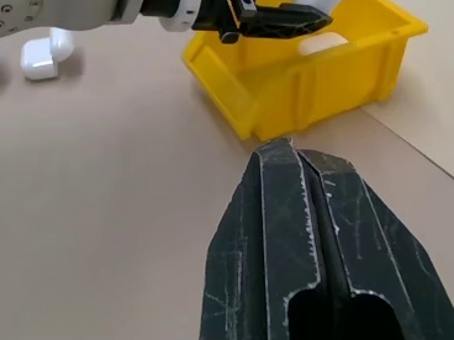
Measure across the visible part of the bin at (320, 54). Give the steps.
Real size ≈ 17.9 cm
Edge pixels: (209, 100), (413, 16)
Size in pixels = sqrt((413 - 209)^2 + (100 - 16)^2) = 221 px
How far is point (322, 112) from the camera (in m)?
0.387
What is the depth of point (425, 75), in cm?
46.6
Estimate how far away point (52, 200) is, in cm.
34.9
